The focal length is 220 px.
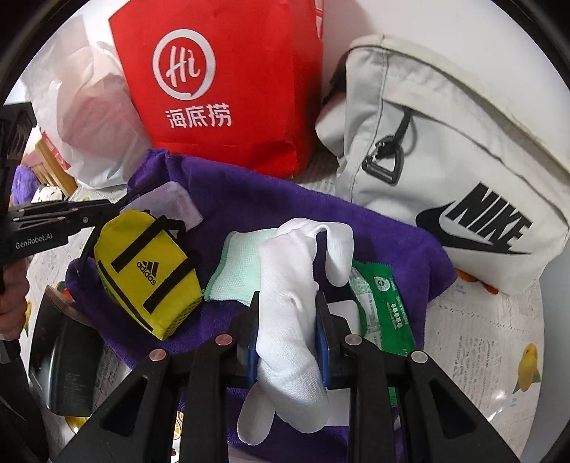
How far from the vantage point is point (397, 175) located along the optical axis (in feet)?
0.504

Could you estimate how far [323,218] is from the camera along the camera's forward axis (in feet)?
0.651

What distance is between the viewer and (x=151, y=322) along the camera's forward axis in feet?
0.475

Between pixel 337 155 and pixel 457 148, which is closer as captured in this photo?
pixel 457 148

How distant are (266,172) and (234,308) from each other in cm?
15.1

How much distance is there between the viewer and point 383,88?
0.430 feet

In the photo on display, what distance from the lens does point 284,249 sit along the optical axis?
0.424ft

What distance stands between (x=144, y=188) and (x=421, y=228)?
308 mm

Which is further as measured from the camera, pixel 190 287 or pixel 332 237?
pixel 190 287

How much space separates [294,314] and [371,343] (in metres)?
0.036

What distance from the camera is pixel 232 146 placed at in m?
0.220

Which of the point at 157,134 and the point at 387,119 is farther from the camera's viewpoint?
the point at 157,134

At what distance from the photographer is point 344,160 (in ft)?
0.679

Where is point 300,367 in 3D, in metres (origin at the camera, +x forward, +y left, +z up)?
(0.071, -0.004, -0.046)

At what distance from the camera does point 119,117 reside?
0.211m

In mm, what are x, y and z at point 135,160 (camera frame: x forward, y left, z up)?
(265, 241, 127)

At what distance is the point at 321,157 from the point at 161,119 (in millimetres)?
218

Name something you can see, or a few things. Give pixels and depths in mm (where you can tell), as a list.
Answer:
- grey Nike bag (463, 150): 115 mm
- green wipes pack (385, 306): 137 mm
- dark box (60, 356)
- mint cuff (240, 267): 180 mm
- clear packet (171, 203)
